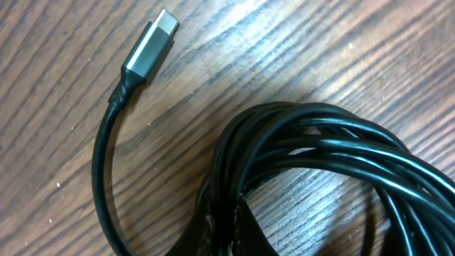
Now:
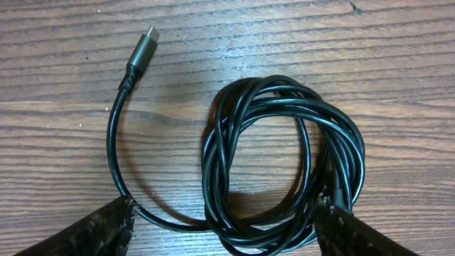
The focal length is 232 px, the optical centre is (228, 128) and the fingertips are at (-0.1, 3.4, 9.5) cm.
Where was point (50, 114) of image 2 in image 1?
[18, 230]
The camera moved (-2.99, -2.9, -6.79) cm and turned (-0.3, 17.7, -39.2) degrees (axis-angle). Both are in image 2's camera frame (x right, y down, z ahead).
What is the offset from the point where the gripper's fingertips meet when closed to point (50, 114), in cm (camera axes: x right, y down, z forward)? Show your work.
Match in image 1: (18, 230)
Lens distortion: small
With the camera's turn undone = (18, 230) rotated by (0.3, -17.7, 39.2) degrees = (-201, 13)
Shift in x = -201 - 50 = -251 px
Pixels from centre = -201 - 228 = -429 px
Depth = (focal length * move right - pixels from centre * move ahead) / shift = (232 * (-2.99) - (-429) * (-6.79)) / (-251) = (-693.68 - 2912.91) / (-251) = -3606.59 / (-251) = 14.4 cm
Right of the camera = (x - centre x) * depth / focal length = (50 - 228) * 14.4 / 232 = -11.0 cm
Down from the camera = (y - centre y) * depth / focal length = (114 - 128) * 14.4 / 232 = -0.9 cm
Offset = (right, down, depth) - fingertips = (-11.0, -0.9, 14.4) - (-0.1, 3.4, 9.5) = (-10.9, -4.3, 4.9) cm
Between the fingers? no
